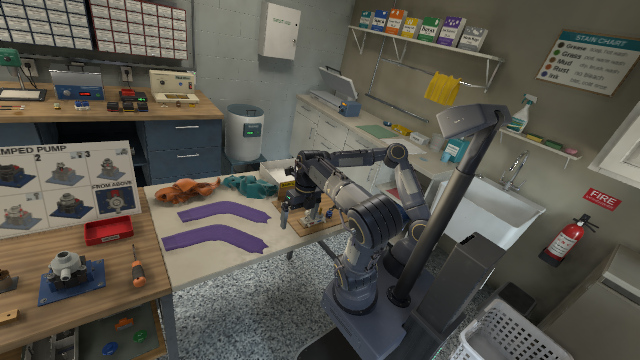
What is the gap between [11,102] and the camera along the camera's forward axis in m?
1.65

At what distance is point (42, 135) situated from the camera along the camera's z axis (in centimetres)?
167.9

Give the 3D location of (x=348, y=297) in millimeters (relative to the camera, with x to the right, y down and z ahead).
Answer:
(89, 369, 850)

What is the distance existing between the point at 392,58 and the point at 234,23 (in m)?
1.61

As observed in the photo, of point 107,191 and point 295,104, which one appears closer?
point 107,191

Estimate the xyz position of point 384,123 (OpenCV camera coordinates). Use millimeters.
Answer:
(688, -602, 2886)

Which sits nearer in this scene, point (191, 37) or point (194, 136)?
point (194, 136)

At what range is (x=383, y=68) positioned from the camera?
2.98 meters

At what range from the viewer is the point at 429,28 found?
2334mm

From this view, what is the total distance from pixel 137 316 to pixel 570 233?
8.433 ft

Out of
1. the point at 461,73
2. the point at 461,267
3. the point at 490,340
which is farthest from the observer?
the point at 461,73

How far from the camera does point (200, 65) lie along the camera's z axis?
8.397 feet

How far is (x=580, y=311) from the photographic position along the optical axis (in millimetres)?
1528

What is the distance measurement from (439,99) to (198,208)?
195.1 cm

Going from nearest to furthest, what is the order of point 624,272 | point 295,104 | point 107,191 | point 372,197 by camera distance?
point 372,197 < point 107,191 < point 624,272 < point 295,104

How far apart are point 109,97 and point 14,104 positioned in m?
0.50

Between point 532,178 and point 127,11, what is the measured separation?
324.1 centimetres

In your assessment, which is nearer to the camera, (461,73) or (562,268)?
(562,268)

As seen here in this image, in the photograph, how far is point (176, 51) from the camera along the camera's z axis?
2256 millimetres

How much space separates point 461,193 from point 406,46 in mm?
2446

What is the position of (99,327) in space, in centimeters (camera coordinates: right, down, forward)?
(-88.7, 59.3, 108.9)

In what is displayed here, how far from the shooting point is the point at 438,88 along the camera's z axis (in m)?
2.18

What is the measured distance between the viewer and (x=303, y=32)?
9.767ft
